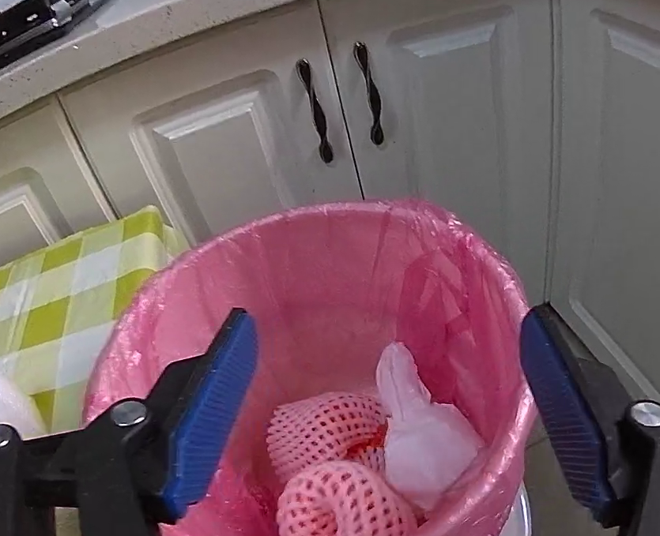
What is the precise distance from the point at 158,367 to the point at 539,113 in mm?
574

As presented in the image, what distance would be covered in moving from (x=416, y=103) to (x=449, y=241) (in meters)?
0.334

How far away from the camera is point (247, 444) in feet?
1.187

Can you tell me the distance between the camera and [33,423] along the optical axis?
30.2cm

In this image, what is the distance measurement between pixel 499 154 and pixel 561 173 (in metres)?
0.122

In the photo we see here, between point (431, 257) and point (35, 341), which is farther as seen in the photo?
point (35, 341)

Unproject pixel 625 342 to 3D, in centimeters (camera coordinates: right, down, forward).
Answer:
(46.0, 13.3, 66.5)

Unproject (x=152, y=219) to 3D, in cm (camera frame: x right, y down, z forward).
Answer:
(-19.2, -4.8, 50.1)

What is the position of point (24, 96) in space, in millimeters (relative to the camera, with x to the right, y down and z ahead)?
(-312, -155, 396)

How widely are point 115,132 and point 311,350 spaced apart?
1.028ft

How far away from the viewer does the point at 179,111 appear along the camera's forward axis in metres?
0.487

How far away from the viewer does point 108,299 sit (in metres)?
0.419

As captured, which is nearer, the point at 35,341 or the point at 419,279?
the point at 419,279

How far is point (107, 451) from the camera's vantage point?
0.073 m

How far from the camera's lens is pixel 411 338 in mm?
369

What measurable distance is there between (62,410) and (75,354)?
0.057 metres

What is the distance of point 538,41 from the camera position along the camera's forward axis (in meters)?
0.529

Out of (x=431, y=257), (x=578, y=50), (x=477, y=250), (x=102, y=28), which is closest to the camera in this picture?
(x=477, y=250)

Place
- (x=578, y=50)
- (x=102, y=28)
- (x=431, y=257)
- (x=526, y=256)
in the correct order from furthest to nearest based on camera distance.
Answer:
(x=526, y=256), (x=578, y=50), (x=102, y=28), (x=431, y=257)

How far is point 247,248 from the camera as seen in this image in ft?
1.075

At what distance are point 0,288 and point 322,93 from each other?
441mm

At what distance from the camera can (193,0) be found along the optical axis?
1.274 feet

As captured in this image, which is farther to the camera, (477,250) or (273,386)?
(273,386)
